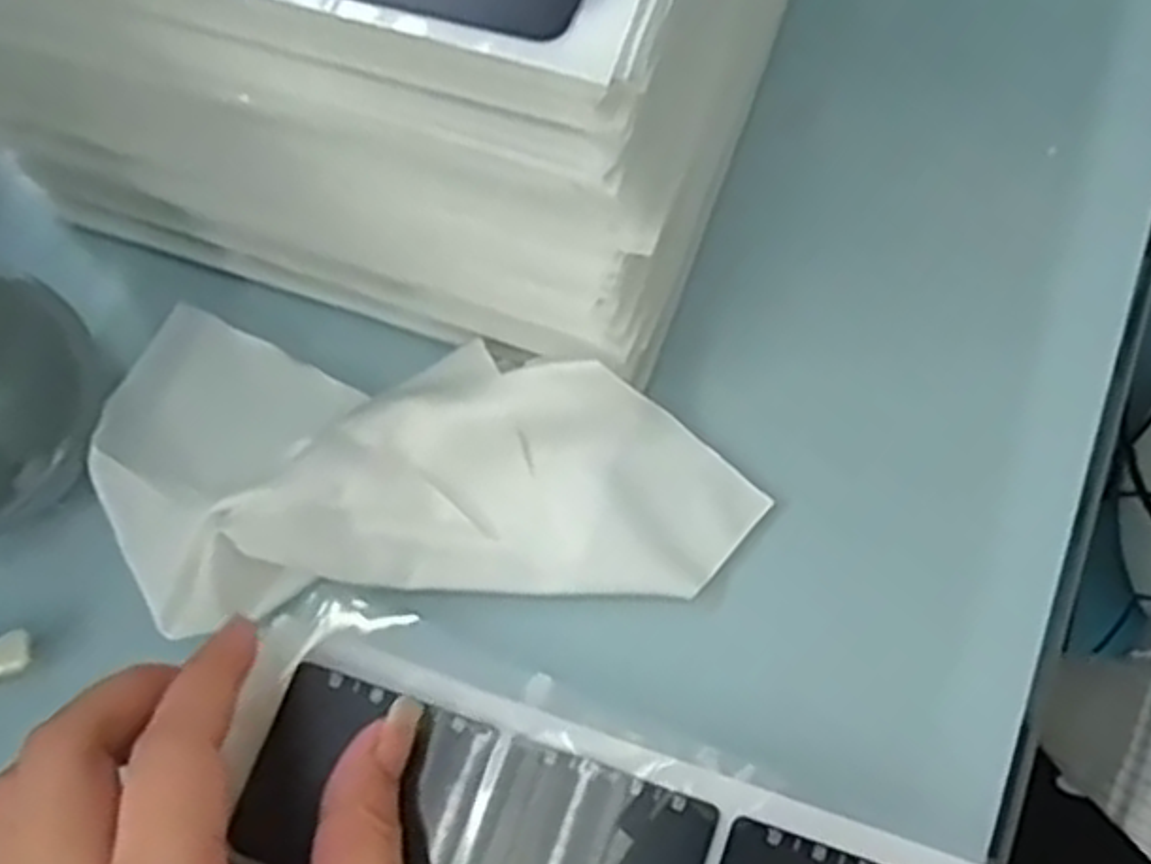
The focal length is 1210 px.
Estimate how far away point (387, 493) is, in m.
0.317
